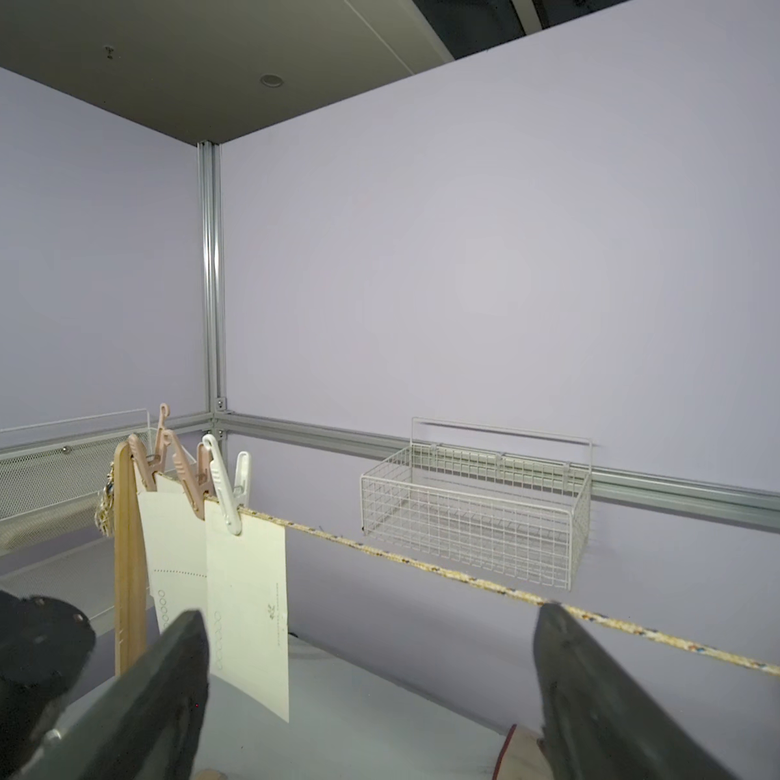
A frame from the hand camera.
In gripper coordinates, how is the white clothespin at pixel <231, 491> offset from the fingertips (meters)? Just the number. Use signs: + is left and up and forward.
0.107, -0.137, 0.207
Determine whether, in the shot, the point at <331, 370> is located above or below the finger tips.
above
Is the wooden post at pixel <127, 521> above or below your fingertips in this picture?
above
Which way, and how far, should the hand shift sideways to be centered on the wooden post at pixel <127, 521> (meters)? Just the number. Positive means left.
0.243
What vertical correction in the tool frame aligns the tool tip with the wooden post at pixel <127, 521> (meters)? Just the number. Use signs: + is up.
-0.229
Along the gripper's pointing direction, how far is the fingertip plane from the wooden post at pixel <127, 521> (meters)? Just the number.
0.273
